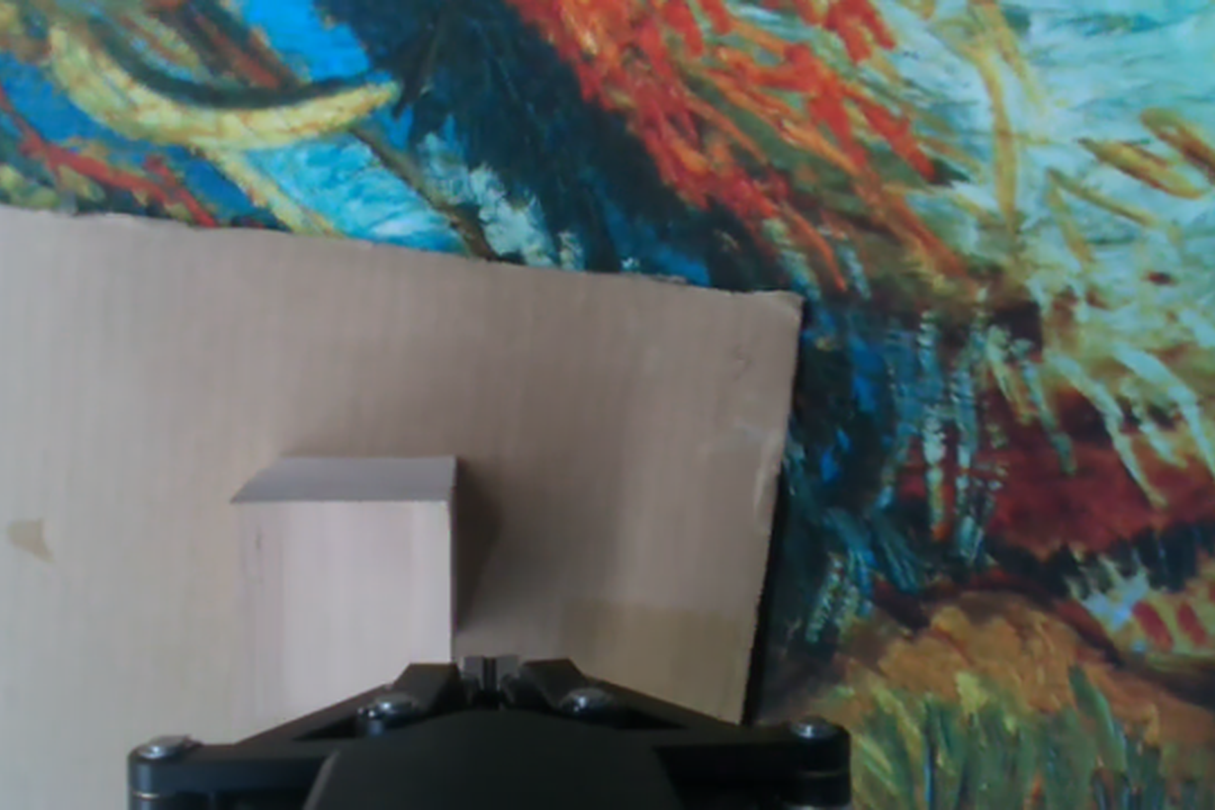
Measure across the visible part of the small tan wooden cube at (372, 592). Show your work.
True span ≈ 5.6 cm
Edges: (241, 592), (451, 592)
Span in the image = 451 - 241 = 210 px
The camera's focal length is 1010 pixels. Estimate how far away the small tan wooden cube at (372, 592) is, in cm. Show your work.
Depth = focal length * true span / span in the image = 1010 * 5.6 / 210 = 26.9 cm
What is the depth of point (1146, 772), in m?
0.356
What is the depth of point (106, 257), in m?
0.317
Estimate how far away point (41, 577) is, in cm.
33.0
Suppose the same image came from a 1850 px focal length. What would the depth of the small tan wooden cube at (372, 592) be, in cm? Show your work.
Depth = focal length * true span / span in the image = 1850 * 5.6 / 210 = 49.3 cm
